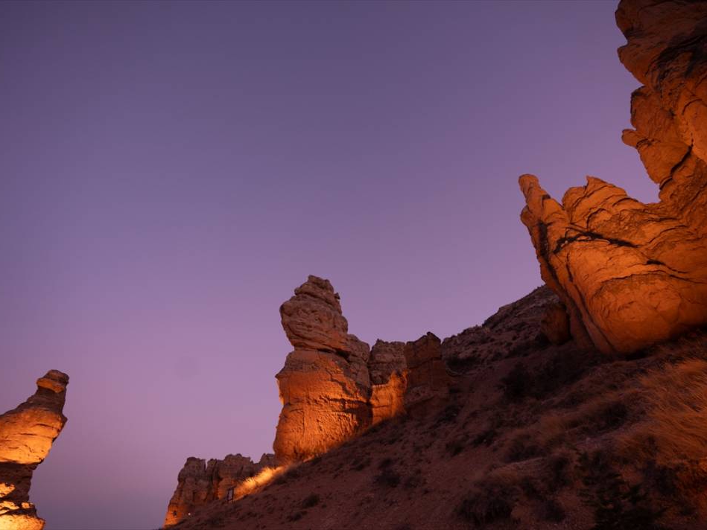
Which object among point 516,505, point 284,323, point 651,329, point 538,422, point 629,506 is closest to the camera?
point 629,506

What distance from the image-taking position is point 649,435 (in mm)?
6805

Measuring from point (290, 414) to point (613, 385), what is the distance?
18646 millimetres

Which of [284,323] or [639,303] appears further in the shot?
[284,323]

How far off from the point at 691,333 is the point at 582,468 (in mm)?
11332

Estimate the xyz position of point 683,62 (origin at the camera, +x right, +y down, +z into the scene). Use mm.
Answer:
(8799, -5396, 10086)

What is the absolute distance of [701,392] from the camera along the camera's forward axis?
297 inches

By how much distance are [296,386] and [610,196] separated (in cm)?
2050

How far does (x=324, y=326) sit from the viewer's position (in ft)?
95.5

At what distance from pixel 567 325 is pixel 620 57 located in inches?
470

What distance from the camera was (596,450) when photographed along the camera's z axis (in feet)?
23.9

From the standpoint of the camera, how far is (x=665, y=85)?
10453mm

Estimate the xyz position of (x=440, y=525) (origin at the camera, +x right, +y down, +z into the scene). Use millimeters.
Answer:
(1944, 5851, 8471)

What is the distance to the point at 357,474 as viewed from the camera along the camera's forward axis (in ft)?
52.0

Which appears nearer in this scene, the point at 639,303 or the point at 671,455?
the point at 671,455

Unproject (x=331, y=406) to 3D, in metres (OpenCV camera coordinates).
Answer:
(-1.43, 9.23, 24.61)

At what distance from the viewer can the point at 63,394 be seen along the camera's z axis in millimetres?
23096

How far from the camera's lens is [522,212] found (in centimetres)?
2023

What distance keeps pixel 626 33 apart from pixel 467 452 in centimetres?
1659

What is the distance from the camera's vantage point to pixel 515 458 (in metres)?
9.62

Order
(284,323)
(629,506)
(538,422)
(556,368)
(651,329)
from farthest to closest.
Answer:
(284,323) > (556,368) > (651,329) > (538,422) > (629,506)

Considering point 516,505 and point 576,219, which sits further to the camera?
point 576,219

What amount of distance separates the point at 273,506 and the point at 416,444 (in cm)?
652
